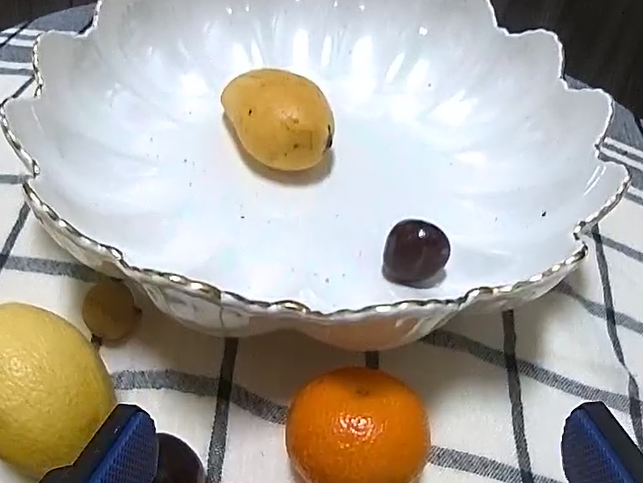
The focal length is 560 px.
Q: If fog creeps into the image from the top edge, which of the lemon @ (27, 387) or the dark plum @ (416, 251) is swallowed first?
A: the dark plum
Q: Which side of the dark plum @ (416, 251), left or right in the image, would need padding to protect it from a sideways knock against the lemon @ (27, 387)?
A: left
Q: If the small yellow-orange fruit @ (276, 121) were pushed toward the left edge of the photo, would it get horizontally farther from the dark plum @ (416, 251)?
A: yes
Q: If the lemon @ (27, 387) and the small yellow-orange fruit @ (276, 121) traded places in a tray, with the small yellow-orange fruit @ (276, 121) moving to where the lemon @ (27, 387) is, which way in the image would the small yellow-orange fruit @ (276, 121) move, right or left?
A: left
